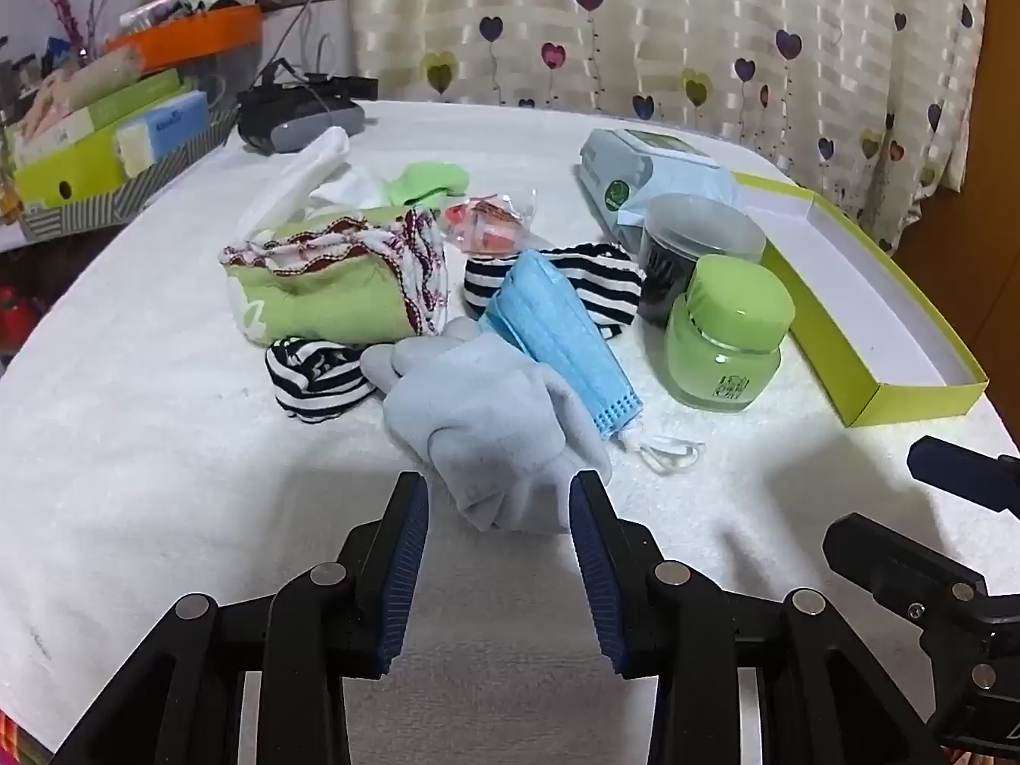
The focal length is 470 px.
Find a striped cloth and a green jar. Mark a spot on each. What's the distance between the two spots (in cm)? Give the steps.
Striped cloth: at (317, 380), depth ≈ 18.5 cm
Green jar: at (730, 323), depth ≈ 17.2 cm
Offset in the image plane ≈ 17.1 cm
Depth offset = 18.5 - 17.2 = 1.3 cm
Straight-line distance = √(offset in the image plane² + depth offset²) = √(17.1² + 1.3²) = 17.1 cm
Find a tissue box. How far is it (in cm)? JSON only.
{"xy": [175, 121], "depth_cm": 41.6}
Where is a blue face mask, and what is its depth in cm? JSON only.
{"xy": [536, 309], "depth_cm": 18.8}
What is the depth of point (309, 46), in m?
0.67
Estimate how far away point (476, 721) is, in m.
0.11
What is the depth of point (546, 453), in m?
0.15
